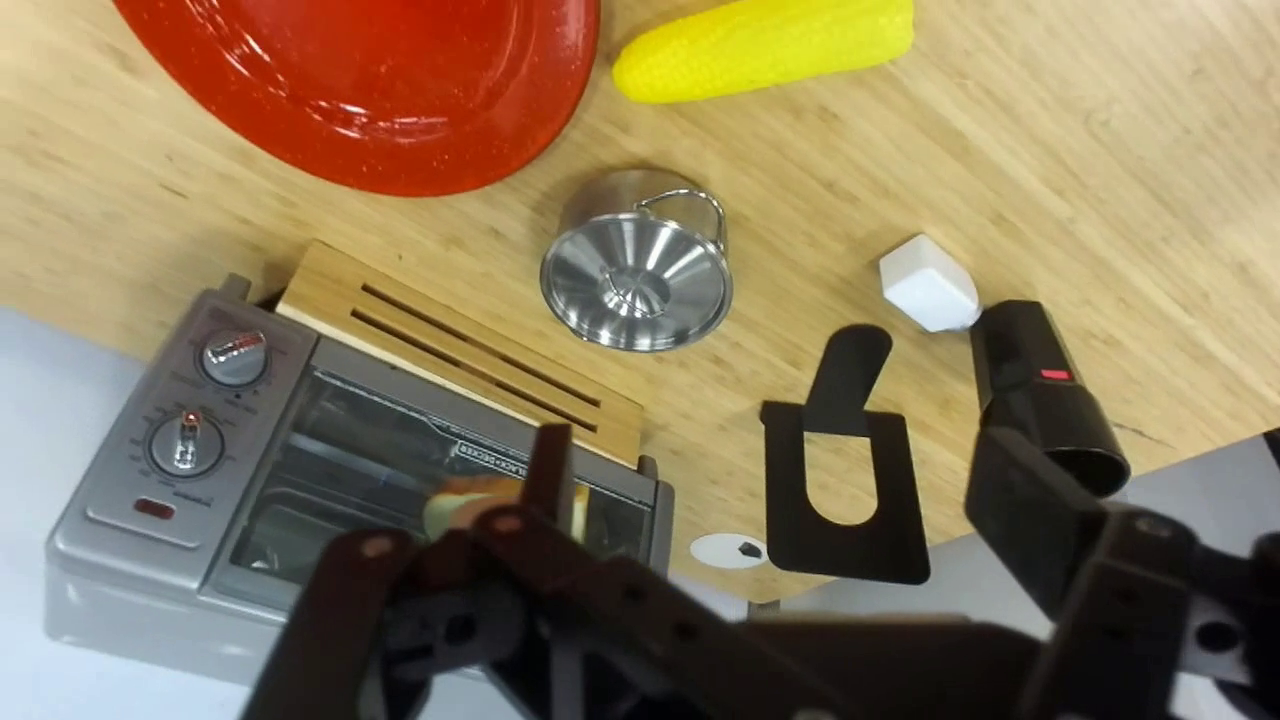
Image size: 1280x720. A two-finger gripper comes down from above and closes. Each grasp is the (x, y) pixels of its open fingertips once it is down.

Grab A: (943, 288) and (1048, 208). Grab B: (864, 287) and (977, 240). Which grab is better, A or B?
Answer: B

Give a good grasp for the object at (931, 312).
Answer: [[886, 309], [978, 235]]

